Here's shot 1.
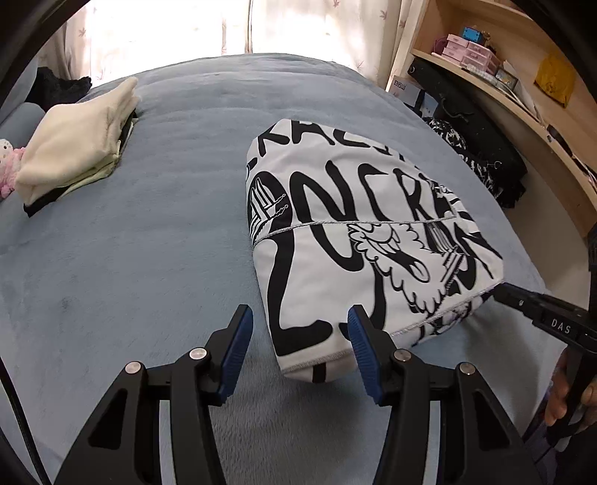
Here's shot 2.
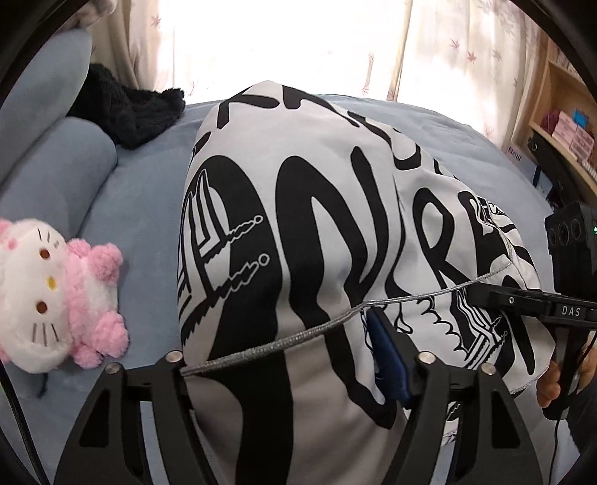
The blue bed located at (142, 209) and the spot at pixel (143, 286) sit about 16.3 cm from each other.
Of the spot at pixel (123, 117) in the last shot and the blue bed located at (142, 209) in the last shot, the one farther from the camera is the spot at pixel (123, 117) in the last shot.
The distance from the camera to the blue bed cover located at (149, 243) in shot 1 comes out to 23.4 cm.
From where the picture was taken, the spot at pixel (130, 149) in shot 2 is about 44.5 cm away.
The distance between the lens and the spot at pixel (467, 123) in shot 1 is 56.1 cm.
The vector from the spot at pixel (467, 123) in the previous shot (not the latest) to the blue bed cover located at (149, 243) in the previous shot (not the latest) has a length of 97.7 cm.
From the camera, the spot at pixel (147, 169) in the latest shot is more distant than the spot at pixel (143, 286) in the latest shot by 15.3 cm.
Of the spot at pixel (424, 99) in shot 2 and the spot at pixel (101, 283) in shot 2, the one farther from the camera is the spot at pixel (424, 99) in shot 2.
